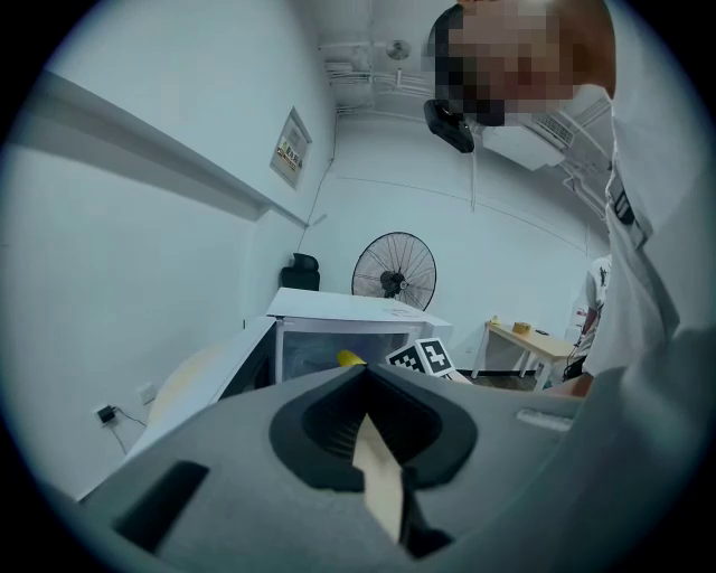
Q: From the camera's point of view, which is nearer: the spot at <387, 141> or the spot at <235, 200>? Use a full sentence.
A: Of the spot at <387, 141> and the spot at <235, 200>, the lower depth value goes to the spot at <235, 200>.
Q: Depth order question: does the spot at <327, 212> come after the spot at <244, 215> going away from the camera? (yes/no)
A: Yes.
Q: Is the separation between the spot at <338, 174> and the camera under 0.9 metres? (yes/no)
A: No.
Q: Along the viewing direction, how far away is the spot at <227, 191>? Use a full sentence.
A: The distance from the camera to the spot at <227, 191> is 0.78 metres.
